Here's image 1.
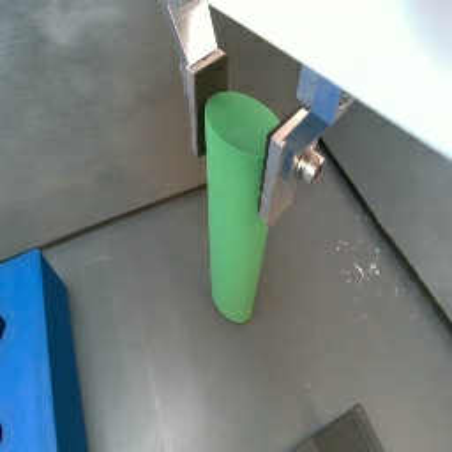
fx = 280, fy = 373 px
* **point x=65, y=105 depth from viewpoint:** 26.0 cm
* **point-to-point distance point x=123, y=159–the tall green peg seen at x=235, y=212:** 17.3 cm
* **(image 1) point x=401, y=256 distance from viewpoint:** 27.8 cm
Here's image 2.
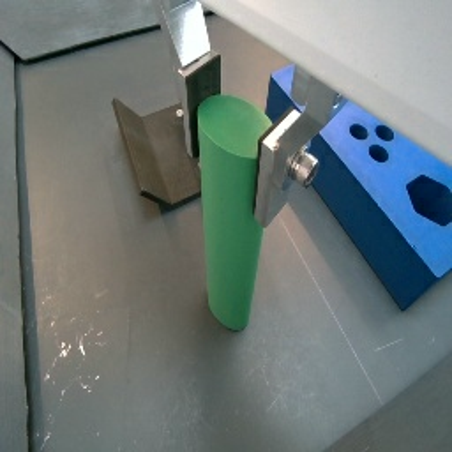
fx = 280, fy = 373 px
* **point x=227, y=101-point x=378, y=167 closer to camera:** point x=227, y=101
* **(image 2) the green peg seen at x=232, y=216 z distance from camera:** 15.2 cm
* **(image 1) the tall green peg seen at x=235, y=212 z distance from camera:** 15.5 cm
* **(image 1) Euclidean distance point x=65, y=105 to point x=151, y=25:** 10.0 cm
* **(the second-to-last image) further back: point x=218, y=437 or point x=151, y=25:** point x=151, y=25
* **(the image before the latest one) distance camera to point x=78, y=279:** 26.3 cm
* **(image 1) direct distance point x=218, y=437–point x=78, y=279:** 16.6 cm
